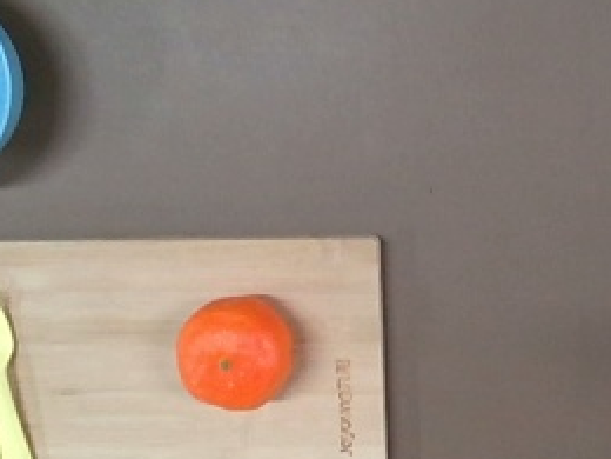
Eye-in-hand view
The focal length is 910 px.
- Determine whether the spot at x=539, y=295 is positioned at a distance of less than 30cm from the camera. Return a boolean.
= False
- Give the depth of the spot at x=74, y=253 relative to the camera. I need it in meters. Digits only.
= 0.664
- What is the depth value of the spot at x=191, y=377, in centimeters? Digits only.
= 60.2
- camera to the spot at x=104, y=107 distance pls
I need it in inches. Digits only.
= 25.9
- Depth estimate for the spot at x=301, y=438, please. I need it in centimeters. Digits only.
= 65.1
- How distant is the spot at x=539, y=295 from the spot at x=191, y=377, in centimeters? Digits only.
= 23.7
